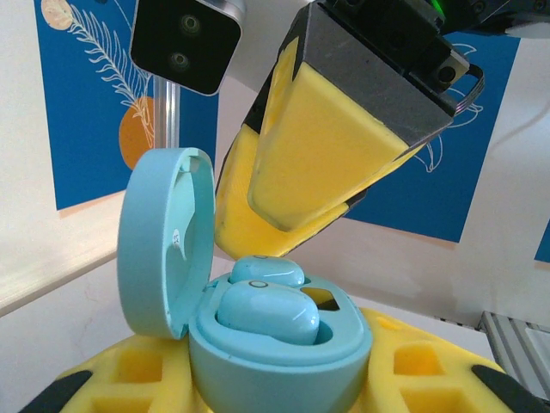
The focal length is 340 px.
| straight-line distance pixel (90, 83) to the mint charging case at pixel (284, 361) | 659mm |
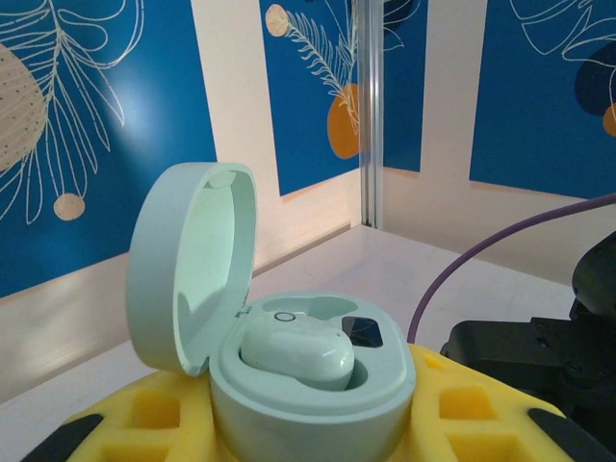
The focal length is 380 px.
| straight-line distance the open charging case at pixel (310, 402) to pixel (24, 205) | 534mm |
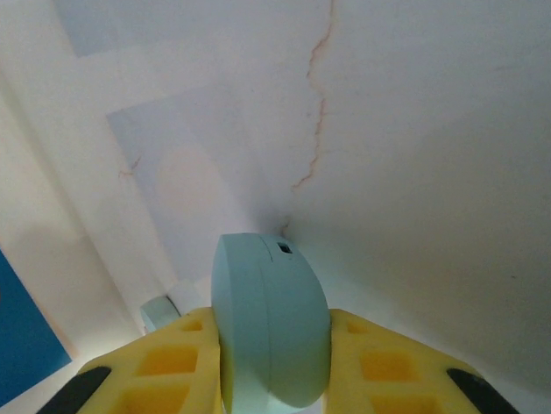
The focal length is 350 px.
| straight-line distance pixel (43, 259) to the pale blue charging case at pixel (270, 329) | 697mm |
